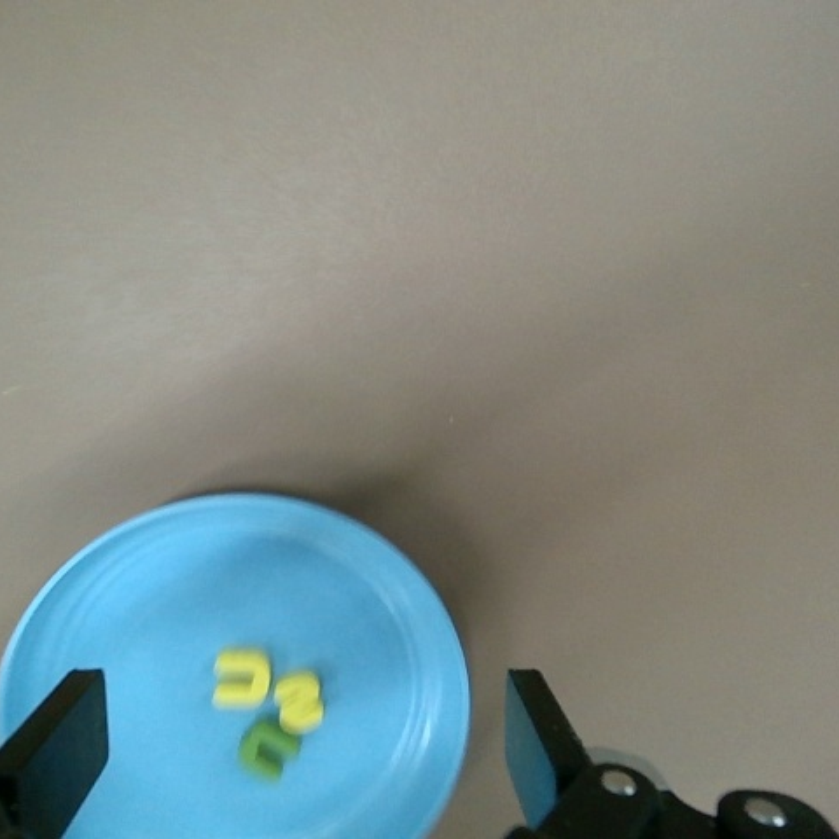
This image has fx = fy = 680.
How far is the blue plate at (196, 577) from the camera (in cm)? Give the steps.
Actual size ≈ 19.1 cm
Edges: (0, 666), (464, 666)
Size in the image = 464 - 0 = 464 px
Distance from the camera = focal length * actual size / size in the image = 680 * 19.1 / 464 = 28.0 cm
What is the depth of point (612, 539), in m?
0.316
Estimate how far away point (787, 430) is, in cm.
31.9
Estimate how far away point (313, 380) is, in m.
0.292
